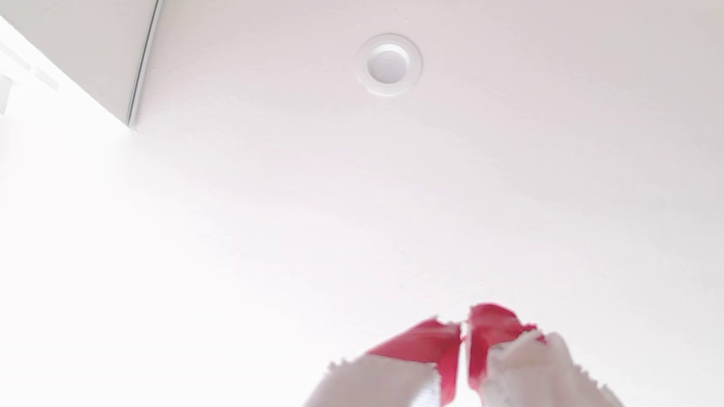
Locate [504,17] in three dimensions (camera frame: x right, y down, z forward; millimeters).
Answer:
(347, -459, 1724)

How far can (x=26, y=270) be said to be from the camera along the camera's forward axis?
1761mm

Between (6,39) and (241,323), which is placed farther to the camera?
(241,323)

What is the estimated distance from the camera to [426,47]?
5.681 ft

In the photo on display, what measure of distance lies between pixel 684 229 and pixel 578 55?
0.501 meters

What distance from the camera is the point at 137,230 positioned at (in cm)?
174.0

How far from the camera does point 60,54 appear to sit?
137.7 centimetres

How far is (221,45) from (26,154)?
0.639 metres

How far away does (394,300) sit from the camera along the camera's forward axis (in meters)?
1.649

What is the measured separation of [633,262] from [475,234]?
1.259 ft

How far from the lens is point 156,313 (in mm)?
1704

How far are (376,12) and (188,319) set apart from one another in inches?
34.81

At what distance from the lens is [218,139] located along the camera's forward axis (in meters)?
1.752

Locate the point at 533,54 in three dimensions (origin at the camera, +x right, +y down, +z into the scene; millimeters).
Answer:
(414, -362, 1701)

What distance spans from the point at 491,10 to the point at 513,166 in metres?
0.399

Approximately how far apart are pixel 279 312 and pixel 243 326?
0.095m

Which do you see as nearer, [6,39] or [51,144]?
[6,39]

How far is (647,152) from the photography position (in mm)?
1636

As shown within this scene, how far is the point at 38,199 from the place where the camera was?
5.865ft

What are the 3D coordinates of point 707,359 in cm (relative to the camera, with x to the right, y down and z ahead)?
(82.5, 38.5, 154.7)

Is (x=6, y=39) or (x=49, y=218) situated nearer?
(x=6, y=39)
